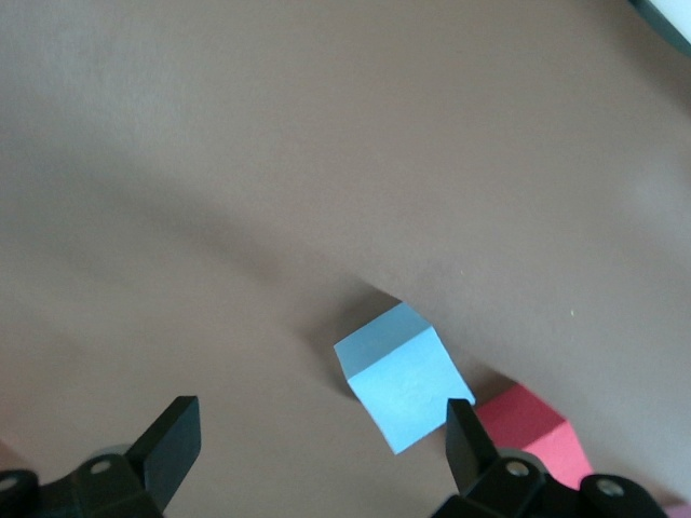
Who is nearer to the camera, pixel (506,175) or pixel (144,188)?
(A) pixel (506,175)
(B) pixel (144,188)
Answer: (B) pixel (144,188)
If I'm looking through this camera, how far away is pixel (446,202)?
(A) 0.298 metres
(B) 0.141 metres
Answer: (A) 0.298 metres
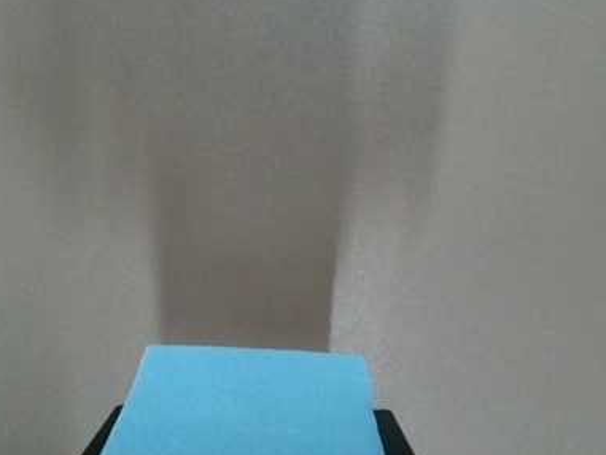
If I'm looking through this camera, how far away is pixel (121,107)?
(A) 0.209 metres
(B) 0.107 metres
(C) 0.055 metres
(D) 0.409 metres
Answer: (A) 0.209 metres
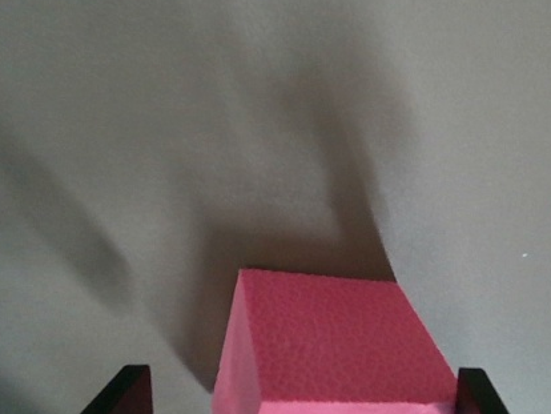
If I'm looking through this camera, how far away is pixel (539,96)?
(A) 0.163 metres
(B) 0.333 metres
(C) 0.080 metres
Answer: (A) 0.163 metres
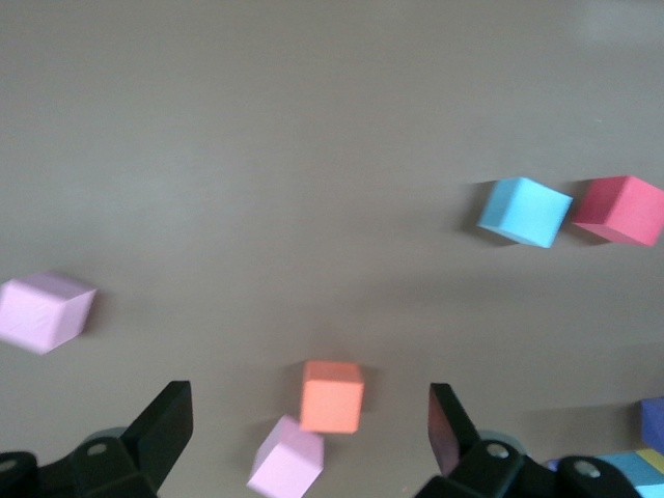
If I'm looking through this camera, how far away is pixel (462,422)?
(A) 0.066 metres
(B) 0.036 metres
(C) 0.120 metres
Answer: (C) 0.120 metres
